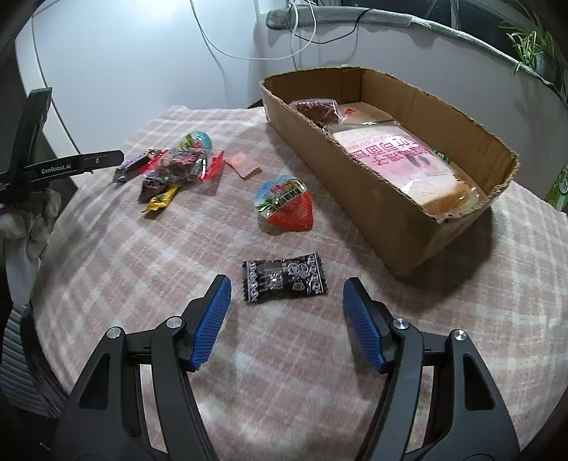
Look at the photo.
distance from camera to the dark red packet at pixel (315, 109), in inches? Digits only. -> 8.1
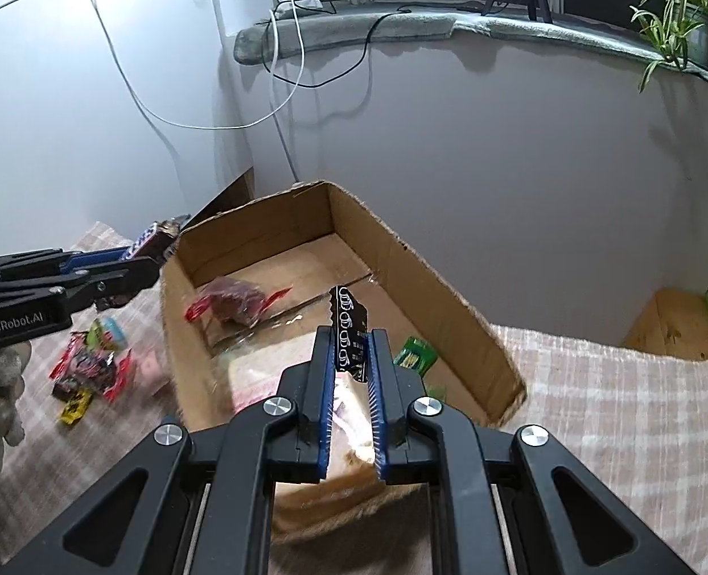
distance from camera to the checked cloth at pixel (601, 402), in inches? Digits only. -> 7.9
